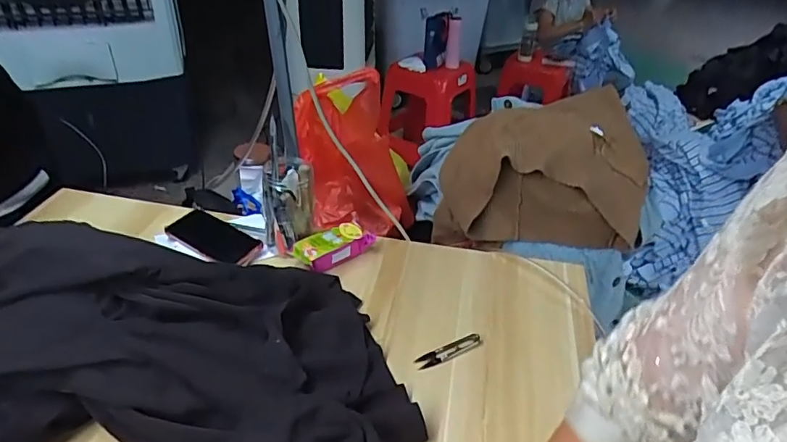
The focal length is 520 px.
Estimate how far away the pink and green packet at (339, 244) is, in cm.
88.0
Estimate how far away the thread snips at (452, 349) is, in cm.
73.8
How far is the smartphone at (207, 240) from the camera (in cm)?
89.5
